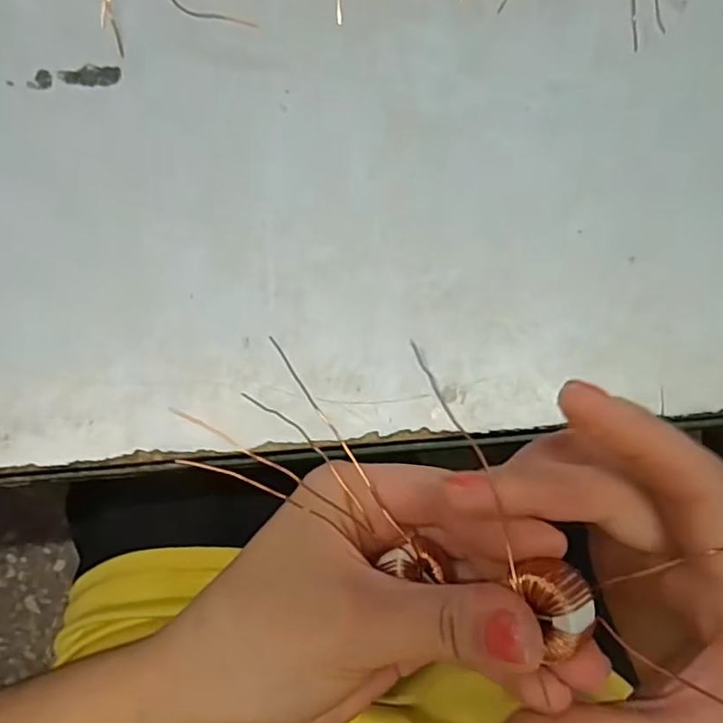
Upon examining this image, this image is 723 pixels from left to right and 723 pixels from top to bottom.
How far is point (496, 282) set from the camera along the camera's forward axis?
0.779ft

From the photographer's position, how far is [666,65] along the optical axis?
0.255 m

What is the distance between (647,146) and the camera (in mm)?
250

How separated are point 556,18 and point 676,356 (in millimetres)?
149

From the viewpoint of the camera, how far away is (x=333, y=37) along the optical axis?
252 millimetres

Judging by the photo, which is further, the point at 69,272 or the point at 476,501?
the point at 69,272

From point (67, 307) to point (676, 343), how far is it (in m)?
0.234

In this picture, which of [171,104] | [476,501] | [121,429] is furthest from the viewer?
[171,104]

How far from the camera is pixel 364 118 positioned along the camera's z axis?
0.247 m

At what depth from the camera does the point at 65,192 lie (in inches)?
9.42

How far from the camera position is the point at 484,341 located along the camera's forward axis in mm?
233

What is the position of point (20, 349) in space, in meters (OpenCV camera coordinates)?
(-0.123, -0.003, 0.231)

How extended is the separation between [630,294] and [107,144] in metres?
0.212

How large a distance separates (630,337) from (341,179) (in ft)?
0.426

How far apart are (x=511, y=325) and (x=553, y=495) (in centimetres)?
9.2

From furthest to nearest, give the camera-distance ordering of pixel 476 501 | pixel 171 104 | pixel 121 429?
pixel 171 104, pixel 121 429, pixel 476 501

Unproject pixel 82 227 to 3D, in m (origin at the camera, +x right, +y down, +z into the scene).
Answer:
(-0.103, -0.049, 0.237)

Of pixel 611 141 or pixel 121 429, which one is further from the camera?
pixel 611 141

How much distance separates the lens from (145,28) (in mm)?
251

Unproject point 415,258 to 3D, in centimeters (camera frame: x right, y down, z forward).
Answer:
(2.2, -3.9, 23.8)

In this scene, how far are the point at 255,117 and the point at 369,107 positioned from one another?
4.5cm

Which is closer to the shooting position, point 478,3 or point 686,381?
point 686,381

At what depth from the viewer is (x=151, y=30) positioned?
25.0cm
